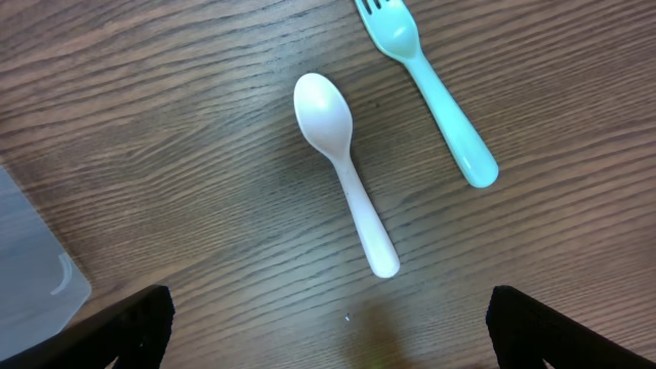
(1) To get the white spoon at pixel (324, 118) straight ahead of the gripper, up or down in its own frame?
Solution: You'd move up.
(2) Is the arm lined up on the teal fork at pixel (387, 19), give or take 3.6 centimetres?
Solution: Nope
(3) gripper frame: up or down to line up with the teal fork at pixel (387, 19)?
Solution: The gripper should go up.
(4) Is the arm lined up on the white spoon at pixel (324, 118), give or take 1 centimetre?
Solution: Nope
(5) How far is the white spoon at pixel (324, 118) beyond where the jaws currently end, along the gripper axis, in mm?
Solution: The white spoon at pixel (324, 118): 129 millimetres.
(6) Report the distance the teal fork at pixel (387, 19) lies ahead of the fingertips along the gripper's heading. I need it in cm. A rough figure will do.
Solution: About 14 centimetres, forward only.
